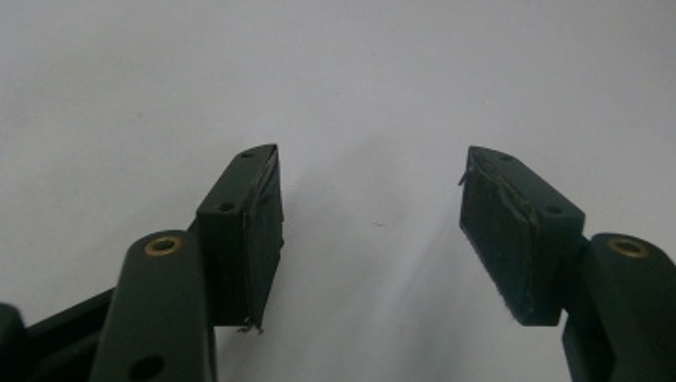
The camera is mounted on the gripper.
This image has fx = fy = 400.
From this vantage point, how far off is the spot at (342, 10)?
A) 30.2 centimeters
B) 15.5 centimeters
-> B
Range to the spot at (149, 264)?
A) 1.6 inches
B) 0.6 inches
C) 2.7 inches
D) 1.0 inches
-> C
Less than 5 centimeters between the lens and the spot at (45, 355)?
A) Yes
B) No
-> B
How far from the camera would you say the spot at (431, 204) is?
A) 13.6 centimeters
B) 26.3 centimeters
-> A
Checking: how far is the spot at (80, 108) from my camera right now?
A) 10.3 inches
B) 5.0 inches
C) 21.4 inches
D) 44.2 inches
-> B
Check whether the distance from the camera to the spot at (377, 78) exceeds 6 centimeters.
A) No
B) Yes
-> B
